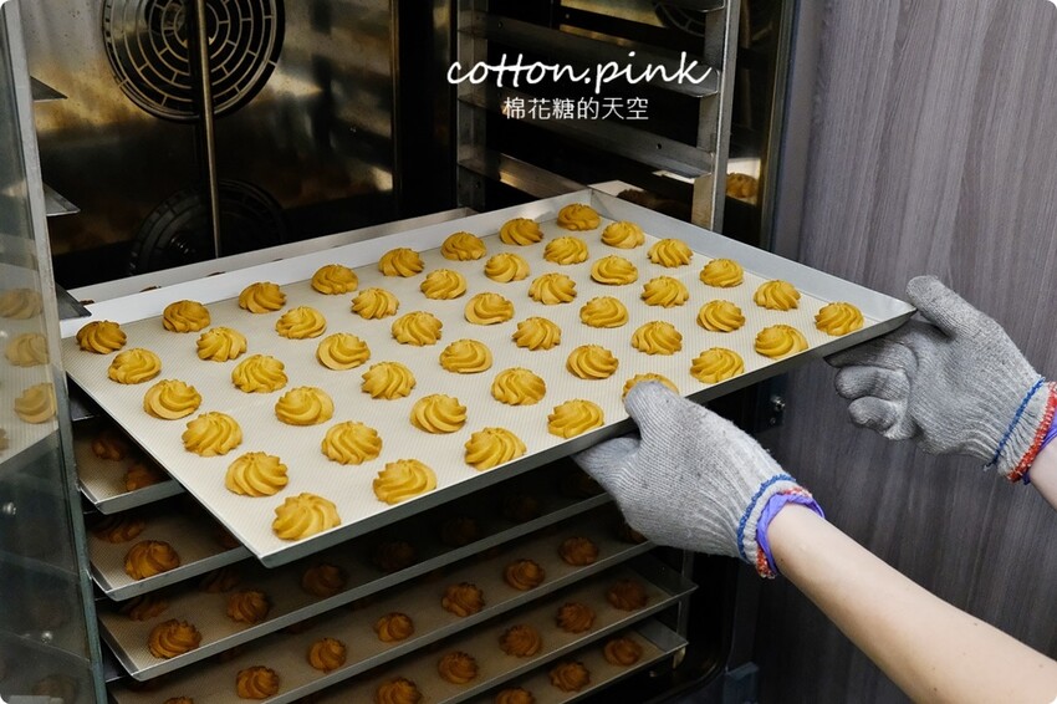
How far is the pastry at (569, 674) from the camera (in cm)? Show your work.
Edges: (548, 676), (590, 676)
Physical size ≈ 4.5 cm
Apparent size = 590 − 548 = 42 px
Focal length ≈ 1060 px
Depth = focal length × physical size ÷ apparent size = 1060 × 4.5 ÷ 42 = 113.6 cm
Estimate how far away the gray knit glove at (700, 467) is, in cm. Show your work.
Edges: (604, 442), (774, 576)
Physical size ≈ 14.2 cm
Apparent size = √((774 − 604)² + (576 − 442)²) = 216 px
Depth = focal length × physical size ÷ apparent size = 1060 × 14.2 ÷ 216 = 69.7 cm
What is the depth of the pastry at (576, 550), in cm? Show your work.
Edges: (558, 551), (599, 551)
Physical size ≈ 4.2 cm
Apparent size = 599 − 558 = 41 px
Depth = focal length × physical size ÷ apparent size = 1060 × 4.2 ÷ 41 = 108.6 cm
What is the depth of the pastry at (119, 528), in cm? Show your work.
Edges: (94, 534), (144, 526)
Physical size ≈ 4.0 cm
Apparent size = √((144 − 94)² + (534 − 526)²) = 51 px
Depth = focal length × physical size ÷ apparent size = 1060 × 4.0 ÷ 51 = 83.1 cm
